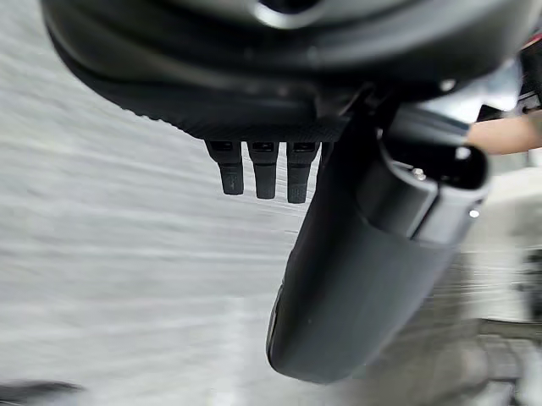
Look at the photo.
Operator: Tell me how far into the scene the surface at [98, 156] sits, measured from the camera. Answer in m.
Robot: 0.529 metres
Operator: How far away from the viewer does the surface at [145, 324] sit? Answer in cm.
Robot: 53.7 centimetres
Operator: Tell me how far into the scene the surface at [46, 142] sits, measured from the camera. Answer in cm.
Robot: 48.0 centimetres
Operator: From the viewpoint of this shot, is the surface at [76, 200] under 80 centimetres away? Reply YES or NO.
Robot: YES
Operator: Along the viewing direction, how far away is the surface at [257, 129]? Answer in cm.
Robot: 6.6 centimetres
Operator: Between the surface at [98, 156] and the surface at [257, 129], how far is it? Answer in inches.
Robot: 24.0 inches
